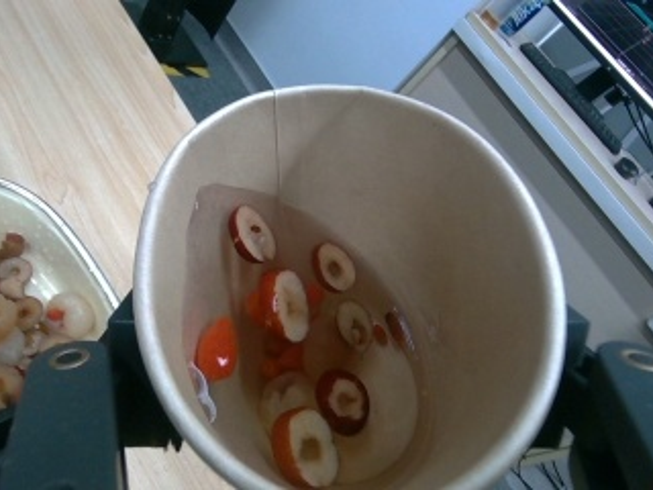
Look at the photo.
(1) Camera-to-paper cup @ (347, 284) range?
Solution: 5.1 in.
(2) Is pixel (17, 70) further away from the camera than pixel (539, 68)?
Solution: Nope.
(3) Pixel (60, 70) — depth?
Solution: 16.4 in.
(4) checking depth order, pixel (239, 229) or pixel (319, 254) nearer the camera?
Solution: Pixel (239, 229).
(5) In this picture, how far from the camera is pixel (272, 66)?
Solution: 68.1 in.
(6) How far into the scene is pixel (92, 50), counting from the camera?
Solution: 18.2 in.
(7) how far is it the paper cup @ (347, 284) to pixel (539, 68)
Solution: 61.4 in.
